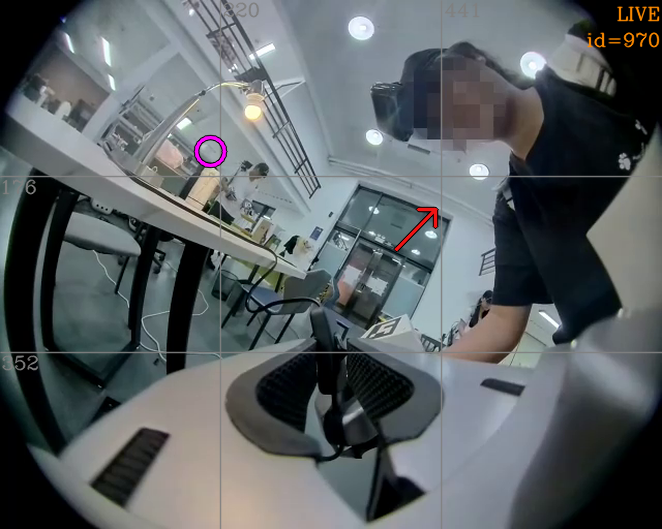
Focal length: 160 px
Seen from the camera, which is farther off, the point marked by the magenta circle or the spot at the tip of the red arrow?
the spot at the tip of the red arrow
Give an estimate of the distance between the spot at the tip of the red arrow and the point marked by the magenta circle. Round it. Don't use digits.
five hundred ninety-three centimetres
